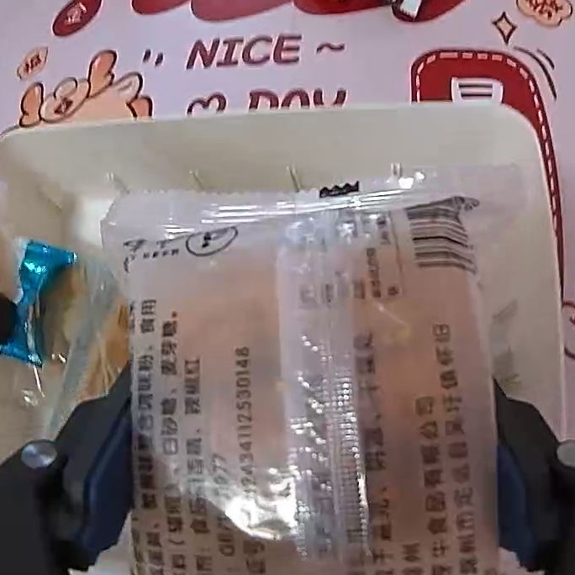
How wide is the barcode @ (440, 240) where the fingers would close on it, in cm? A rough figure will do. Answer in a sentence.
Side to side, the width of the barcode @ (440, 240) is about 1 cm.
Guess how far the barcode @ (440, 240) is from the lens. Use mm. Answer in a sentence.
In camera coordinates, the barcode @ (440, 240) has a depth of 99 mm.
